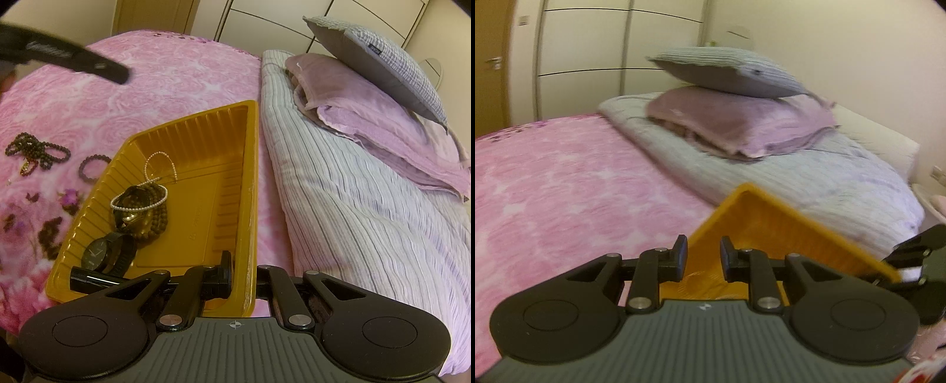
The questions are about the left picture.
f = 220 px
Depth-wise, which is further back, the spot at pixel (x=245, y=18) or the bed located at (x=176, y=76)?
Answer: the spot at pixel (x=245, y=18)
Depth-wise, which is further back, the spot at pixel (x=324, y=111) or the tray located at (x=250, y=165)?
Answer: the spot at pixel (x=324, y=111)
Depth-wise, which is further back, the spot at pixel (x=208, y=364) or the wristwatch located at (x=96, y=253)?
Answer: the wristwatch located at (x=96, y=253)
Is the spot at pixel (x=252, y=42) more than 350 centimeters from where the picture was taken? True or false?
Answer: false
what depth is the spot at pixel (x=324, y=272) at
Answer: approximately 21.2 centimeters
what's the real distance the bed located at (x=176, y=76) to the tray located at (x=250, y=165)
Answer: approximately 59.3 centimeters
